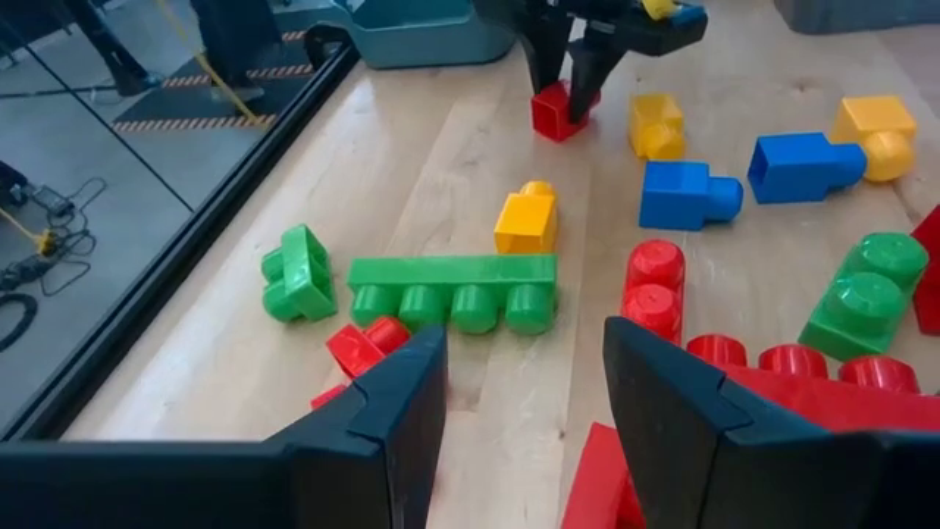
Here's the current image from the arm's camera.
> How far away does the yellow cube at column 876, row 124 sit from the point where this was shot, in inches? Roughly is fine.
12 in.
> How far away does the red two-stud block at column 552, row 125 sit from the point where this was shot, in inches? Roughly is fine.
15 in.
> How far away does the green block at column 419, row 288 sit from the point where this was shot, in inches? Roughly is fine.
11 in.
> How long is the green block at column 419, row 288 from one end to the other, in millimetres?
117 mm.
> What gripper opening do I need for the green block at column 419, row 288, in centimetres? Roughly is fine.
4 cm.
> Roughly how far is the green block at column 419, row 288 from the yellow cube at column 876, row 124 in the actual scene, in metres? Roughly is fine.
0.30 m.
